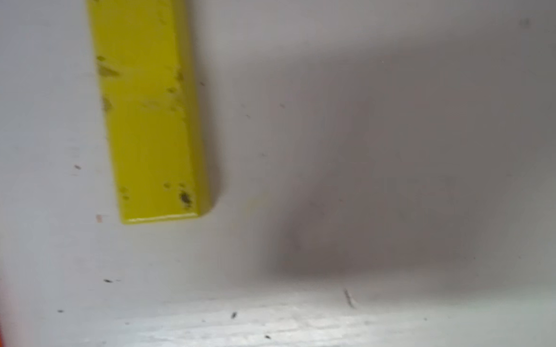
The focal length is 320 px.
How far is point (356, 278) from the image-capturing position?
5.00 inches

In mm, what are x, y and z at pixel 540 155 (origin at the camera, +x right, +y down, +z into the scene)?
(105, -7, 116)

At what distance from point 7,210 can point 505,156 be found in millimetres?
196

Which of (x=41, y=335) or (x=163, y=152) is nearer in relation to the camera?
(x=163, y=152)

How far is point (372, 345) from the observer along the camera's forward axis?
0.13 metres

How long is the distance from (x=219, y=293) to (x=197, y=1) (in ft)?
0.34

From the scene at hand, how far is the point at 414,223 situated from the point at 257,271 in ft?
0.22

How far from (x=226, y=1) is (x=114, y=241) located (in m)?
0.10

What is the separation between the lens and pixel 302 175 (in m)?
0.13

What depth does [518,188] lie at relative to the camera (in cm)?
11.7

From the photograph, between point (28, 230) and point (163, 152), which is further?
point (28, 230)

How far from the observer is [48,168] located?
0.14 m

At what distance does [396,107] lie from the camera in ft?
0.40

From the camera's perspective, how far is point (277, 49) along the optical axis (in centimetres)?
12.5

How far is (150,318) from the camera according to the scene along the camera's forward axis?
137 mm

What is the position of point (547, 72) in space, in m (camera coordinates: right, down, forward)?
(0.104, -0.037, 0.114)

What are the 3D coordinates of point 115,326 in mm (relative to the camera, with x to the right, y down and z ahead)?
(-66, 60, 138)

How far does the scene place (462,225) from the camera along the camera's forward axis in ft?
0.40

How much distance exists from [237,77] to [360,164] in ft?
0.18

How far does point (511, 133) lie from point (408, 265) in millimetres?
64

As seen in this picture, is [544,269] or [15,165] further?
[15,165]
